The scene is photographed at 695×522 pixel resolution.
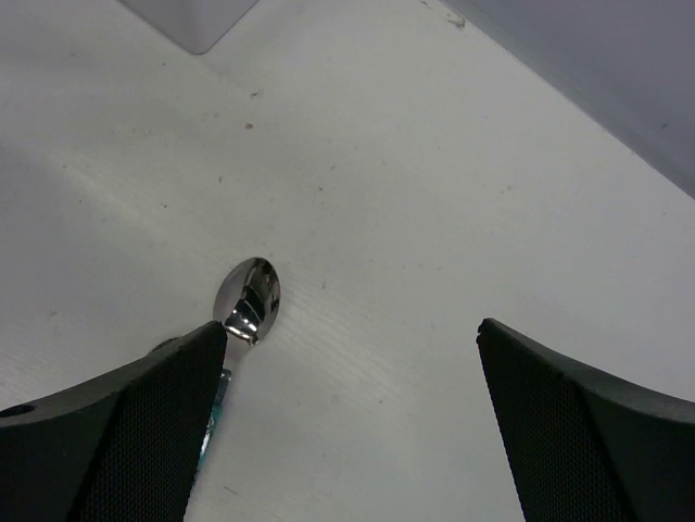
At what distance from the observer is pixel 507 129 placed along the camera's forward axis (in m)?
0.38

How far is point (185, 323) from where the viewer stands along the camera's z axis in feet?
0.94

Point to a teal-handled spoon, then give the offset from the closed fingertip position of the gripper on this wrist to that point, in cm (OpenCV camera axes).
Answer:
(249,298), offset (-6.6, 0.2, 12.2)

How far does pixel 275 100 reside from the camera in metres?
0.33

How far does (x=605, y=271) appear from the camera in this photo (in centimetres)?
37.6

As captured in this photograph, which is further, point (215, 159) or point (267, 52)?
point (267, 52)

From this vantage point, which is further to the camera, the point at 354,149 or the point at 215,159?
the point at 354,149

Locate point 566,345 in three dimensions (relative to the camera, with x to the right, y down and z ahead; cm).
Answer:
(17.5, 6.5, 35.4)

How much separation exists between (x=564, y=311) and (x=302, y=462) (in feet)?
0.80

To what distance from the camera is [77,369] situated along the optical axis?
0.27m

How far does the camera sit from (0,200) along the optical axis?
0.27 metres

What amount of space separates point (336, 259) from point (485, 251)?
0.12 metres

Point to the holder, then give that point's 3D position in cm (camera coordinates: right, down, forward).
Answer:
(189, 21), at (-11.3, -16.6, 28.5)

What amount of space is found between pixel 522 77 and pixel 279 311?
0.30 m

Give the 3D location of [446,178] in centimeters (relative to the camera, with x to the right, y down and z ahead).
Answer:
(7.5, -7.3, 35.3)

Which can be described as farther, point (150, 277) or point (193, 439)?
point (150, 277)

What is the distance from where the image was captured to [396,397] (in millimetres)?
312

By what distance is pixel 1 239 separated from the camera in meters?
0.27

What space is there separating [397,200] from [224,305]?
15.5cm
